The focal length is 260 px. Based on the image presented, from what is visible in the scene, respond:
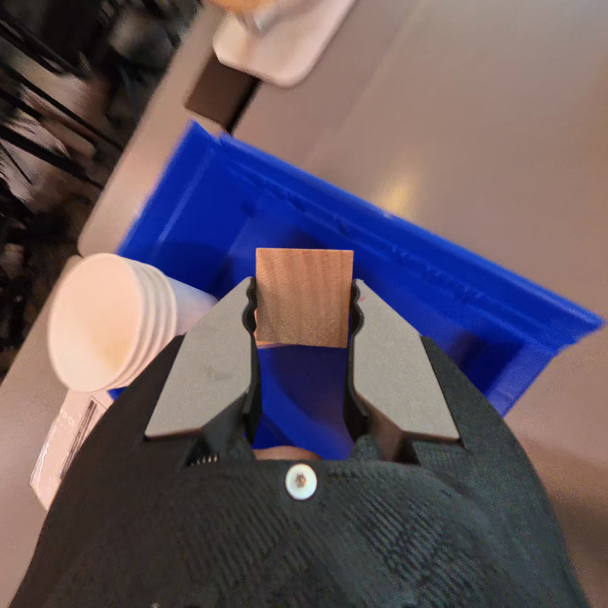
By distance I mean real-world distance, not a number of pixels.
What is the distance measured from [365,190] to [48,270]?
2.37m

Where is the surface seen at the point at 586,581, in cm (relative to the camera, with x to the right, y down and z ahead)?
(18.2, 17.9, 16.5)

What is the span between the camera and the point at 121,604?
3.7 centimetres

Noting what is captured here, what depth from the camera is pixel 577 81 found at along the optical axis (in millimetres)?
200

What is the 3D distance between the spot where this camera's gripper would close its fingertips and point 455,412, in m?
0.10

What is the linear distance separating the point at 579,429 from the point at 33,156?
3247 mm

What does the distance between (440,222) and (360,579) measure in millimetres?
244

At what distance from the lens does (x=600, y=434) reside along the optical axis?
0.564ft

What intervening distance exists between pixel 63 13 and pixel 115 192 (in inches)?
58.28

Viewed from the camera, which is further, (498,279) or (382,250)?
(382,250)

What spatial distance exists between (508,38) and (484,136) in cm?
8.9

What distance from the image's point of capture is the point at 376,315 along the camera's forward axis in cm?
10.3

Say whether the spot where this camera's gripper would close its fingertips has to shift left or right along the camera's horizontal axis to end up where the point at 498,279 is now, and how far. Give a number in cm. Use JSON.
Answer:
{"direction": "right", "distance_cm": 9.2}

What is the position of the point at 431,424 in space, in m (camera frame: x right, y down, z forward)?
(0.032, 0.030, 0.064)

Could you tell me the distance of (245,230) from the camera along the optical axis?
295mm

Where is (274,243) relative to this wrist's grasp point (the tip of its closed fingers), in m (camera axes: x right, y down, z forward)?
(-0.032, -0.052, 0.126)

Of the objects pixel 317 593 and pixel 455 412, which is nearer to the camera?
pixel 317 593

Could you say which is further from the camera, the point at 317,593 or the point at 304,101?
the point at 304,101

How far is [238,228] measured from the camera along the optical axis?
0.953 feet

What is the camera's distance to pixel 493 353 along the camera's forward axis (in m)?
0.18

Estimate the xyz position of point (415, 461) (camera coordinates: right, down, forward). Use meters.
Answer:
(0.025, 0.036, 0.058)

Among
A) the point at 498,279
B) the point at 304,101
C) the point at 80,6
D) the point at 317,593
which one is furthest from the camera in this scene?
the point at 80,6

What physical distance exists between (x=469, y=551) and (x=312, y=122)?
1.119ft

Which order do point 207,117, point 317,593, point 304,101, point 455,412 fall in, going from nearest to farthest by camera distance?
point 317,593 < point 455,412 < point 304,101 < point 207,117

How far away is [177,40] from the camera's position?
1.53m

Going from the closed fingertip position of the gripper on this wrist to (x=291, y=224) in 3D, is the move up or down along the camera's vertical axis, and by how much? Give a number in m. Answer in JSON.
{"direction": "up", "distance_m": 0.069}

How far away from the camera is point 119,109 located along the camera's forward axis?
1.63 m
